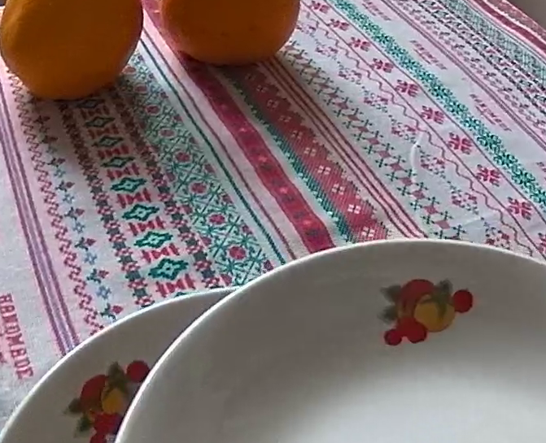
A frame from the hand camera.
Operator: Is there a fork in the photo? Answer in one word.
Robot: No
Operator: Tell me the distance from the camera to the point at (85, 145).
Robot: It's 29.7 cm away.
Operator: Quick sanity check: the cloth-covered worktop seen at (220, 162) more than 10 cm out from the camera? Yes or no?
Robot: yes
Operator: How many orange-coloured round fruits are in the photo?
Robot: There are two orange-coloured round fruits.
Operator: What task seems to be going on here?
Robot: It looks like a table is being set or cleared, though no action is clearly visible.
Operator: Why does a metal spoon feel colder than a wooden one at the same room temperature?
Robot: Metal conducts heat away from your hand faster than wood does.
